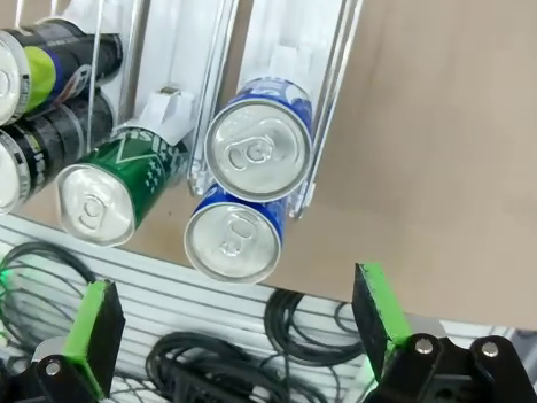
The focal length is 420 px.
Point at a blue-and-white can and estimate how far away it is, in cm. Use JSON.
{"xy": [234, 235], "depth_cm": 21.3}
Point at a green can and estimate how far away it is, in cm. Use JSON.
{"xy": [109, 191], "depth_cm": 21.1}
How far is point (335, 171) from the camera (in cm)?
34.3
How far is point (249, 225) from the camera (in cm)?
21.1
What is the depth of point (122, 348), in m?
0.642
